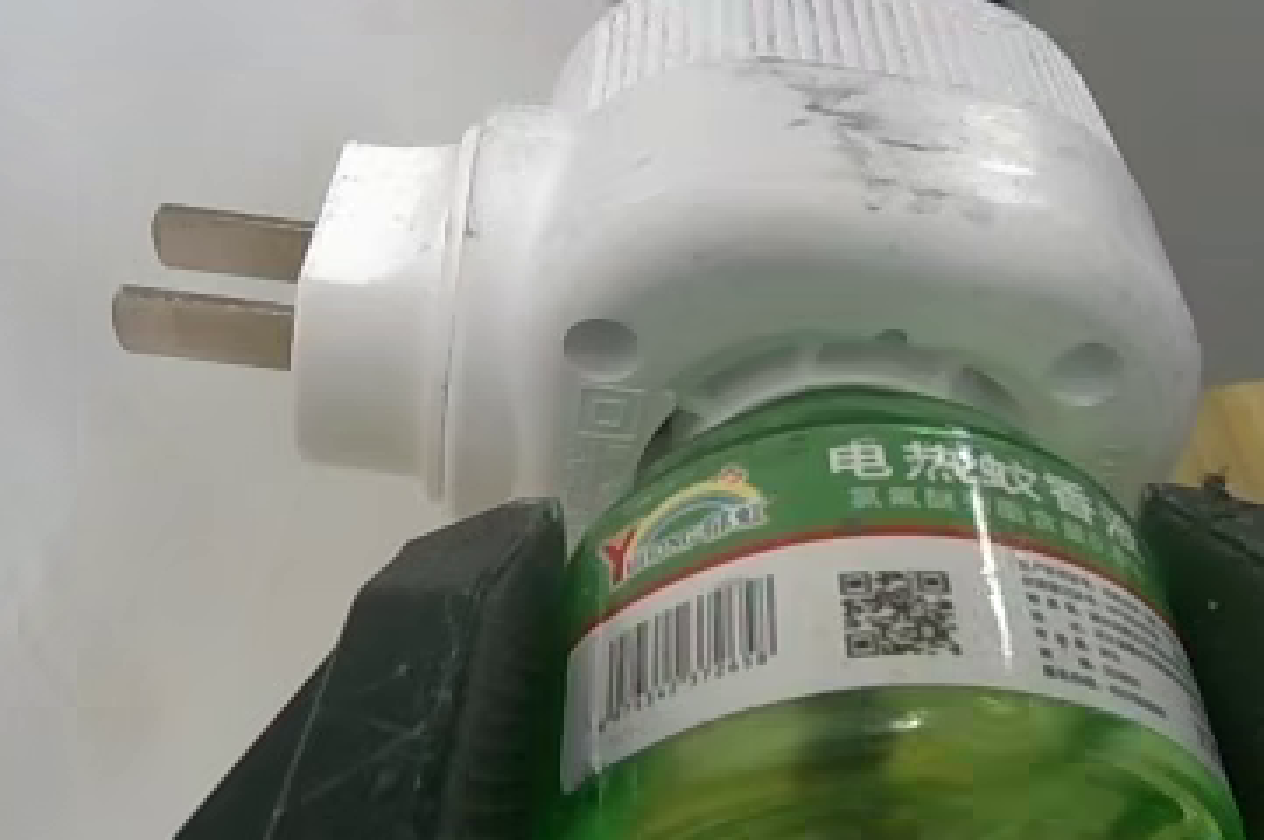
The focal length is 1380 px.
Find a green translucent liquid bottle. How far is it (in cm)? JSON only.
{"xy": [894, 827], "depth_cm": 7.1}
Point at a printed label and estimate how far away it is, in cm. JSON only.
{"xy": [824, 558], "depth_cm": 7.4}
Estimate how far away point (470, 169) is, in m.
0.121
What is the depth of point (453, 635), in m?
0.072
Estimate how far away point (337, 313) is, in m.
0.111
